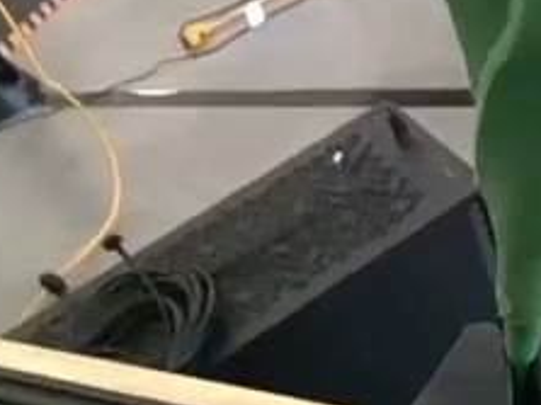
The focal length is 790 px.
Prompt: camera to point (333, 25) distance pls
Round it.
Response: approx. 254 cm

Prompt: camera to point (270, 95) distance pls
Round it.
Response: approx. 238 cm

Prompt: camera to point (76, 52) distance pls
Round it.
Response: approx. 303 cm

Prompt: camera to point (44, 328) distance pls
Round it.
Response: approx. 100 cm

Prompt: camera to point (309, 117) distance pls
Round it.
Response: approx. 223 cm

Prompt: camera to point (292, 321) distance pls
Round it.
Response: approx. 88 cm

